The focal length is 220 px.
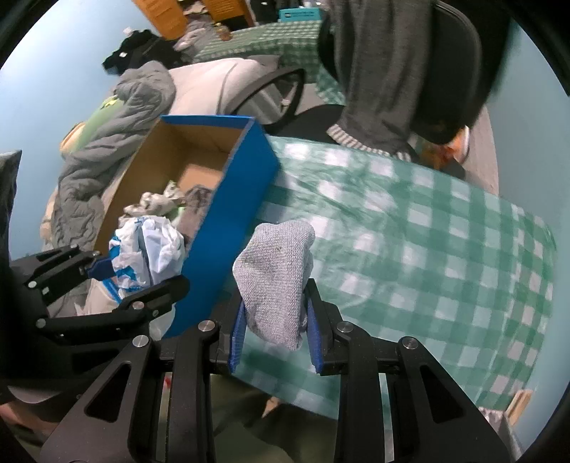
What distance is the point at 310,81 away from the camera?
4.368ft

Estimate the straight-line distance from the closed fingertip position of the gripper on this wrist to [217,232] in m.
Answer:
0.160

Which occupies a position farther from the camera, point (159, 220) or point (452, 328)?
point (452, 328)

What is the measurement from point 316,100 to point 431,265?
1.406 metres

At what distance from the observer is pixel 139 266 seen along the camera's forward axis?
11.9 centimetres

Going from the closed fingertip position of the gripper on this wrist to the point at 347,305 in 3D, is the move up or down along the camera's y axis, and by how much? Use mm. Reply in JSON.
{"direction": "down", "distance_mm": 62}

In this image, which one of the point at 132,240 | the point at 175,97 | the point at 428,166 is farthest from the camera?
the point at 175,97

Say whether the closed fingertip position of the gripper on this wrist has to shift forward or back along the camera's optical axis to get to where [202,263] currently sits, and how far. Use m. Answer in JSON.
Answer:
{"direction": "forward", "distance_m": 0.130}

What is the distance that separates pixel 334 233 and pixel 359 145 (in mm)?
382

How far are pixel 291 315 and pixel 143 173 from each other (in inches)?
15.96

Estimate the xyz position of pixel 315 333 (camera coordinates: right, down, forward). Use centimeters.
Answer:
(1.5, 3.9, 7.7)

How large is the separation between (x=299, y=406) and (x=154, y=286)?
10.61 inches

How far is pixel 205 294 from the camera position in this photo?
0.951 feet

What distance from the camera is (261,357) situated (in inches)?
10.97

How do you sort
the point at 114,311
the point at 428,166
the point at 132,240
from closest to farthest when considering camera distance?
the point at 114,311 → the point at 132,240 → the point at 428,166

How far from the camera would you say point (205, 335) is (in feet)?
0.232

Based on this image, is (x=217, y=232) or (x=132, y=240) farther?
(x=217, y=232)

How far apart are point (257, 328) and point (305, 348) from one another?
0.211 metres

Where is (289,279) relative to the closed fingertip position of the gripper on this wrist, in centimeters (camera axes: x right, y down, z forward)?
(0.4, -1.6, -3.9)

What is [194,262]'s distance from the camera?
240 mm

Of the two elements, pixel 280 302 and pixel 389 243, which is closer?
pixel 280 302

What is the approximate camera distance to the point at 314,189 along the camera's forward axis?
1.071ft

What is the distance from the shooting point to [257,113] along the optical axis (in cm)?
112.3

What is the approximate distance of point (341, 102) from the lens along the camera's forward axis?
122.2 cm

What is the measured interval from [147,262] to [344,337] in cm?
12.3

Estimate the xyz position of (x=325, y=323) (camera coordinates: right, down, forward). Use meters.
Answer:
(0.019, 0.035, 0.078)

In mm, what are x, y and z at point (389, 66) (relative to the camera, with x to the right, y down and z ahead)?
(275, -400, 367)
